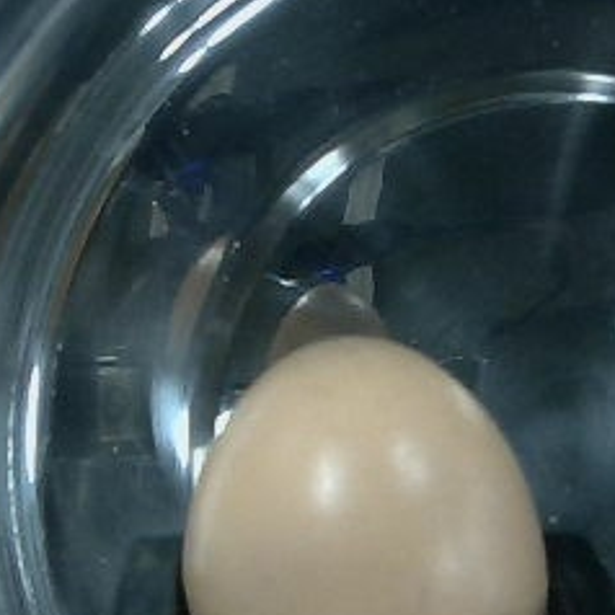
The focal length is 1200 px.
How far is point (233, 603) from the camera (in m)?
0.137
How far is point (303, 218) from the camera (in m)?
0.215
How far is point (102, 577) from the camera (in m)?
0.195
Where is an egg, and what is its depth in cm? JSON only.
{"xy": [363, 546], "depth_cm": 13.6}
